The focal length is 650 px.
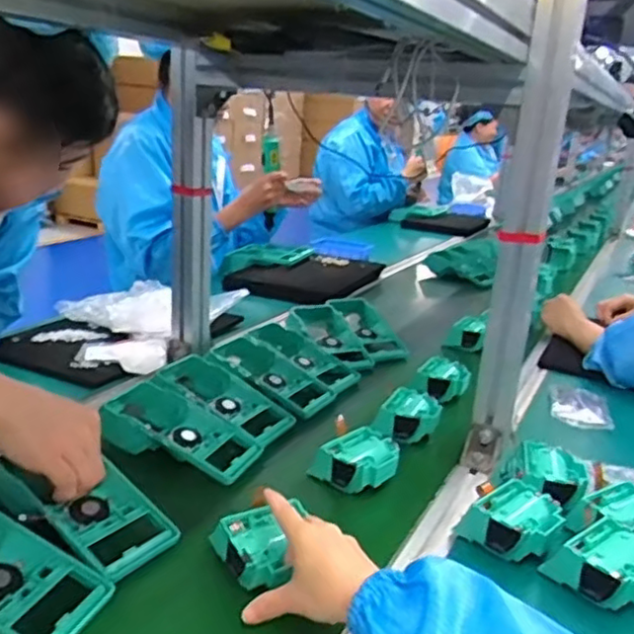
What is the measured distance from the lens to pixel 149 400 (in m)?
0.763

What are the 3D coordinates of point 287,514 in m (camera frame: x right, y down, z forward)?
(-0.023, 0.154, 0.507)

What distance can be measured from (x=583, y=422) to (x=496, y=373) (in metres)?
0.190

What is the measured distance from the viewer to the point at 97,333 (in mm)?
1006

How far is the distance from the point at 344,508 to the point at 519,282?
0.302m

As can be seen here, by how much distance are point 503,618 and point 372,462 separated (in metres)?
0.290

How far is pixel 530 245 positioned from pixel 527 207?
4.0 centimetres

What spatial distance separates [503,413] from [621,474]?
14.7cm

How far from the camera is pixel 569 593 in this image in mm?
538

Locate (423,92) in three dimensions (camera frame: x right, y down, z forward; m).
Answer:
(0.114, -0.240, 0.694)

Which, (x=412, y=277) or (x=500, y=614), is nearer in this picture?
(x=500, y=614)

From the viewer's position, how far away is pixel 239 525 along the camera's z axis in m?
0.553

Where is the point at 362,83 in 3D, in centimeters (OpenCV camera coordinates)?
(5.0, -25.5, 70.7)

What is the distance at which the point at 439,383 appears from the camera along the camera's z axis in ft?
2.962

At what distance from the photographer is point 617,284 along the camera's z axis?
5.332 feet

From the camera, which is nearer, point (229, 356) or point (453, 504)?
point (453, 504)

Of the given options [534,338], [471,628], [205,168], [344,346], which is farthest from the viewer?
[534,338]

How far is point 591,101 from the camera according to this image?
1263 millimetres

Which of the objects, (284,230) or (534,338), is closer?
(534,338)

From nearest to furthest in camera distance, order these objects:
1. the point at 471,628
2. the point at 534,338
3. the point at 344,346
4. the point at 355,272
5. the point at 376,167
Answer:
the point at 471,628
the point at 344,346
the point at 534,338
the point at 355,272
the point at 376,167

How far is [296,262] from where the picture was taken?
146.7 centimetres

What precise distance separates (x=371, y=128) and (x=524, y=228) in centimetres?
169.3

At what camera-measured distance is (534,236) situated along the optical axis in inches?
26.43
